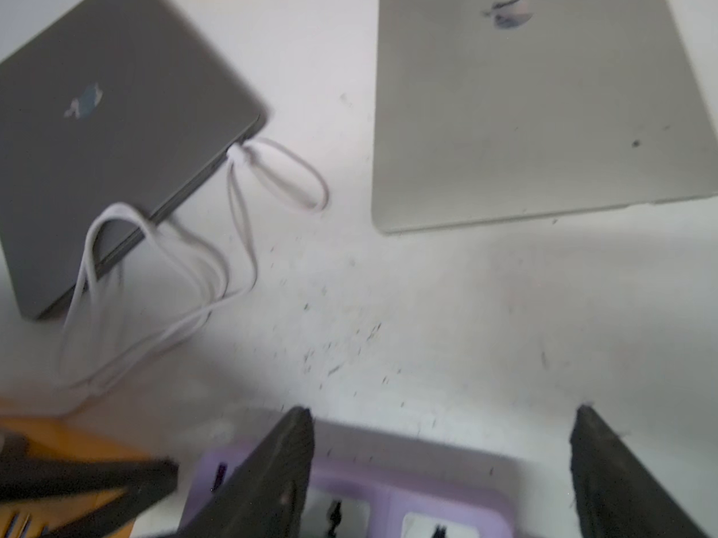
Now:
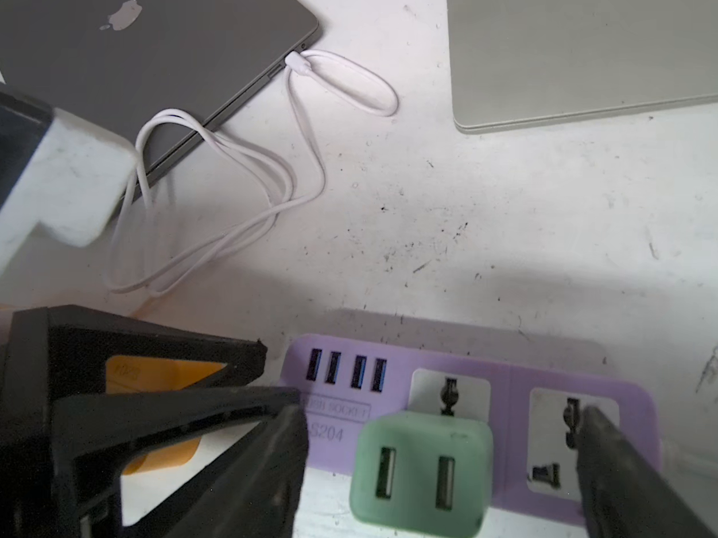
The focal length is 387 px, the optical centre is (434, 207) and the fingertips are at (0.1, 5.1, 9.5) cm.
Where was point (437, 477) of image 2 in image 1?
out of view
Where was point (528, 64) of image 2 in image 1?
[443, 166]
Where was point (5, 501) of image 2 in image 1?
out of view
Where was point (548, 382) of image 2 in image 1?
[421, 507]
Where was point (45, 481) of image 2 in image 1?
out of view
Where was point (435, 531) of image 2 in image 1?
out of view
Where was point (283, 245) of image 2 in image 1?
[215, 341]
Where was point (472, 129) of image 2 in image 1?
[389, 231]
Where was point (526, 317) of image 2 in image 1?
[425, 424]
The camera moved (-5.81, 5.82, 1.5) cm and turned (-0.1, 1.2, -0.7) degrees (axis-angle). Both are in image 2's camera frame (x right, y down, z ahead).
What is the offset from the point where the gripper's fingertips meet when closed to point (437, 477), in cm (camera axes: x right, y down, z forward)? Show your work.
In image 1: out of view, so can't triangulate
Depth by eye: about 11.7 cm
Right of the camera: about 0.1 cm
Down from the camera: about 7.6 cm
Offset = (right, down, depth) - fingertips = (0.1, 7.6, 11.7) - (0.1, 5.1, 9.5) = (0.0, 2.5, 2.2) cm
Is that point where the fingertips would close? no
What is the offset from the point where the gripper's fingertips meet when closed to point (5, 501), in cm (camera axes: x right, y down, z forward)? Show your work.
In image 1: out of view, so can't triangulate
Depth by eye: about 8.6 cm
Right of the camera: about -9.6 cm
Down from the camera: about 6.1 cm
Offset = (right, down, depth) - fingertips = (-9.6, 6.1, 8.6) - (0.1, 5.1, 9.5) = (-9.7, 1.0, -0.9) cm
Is that point where the fingertips would close? no
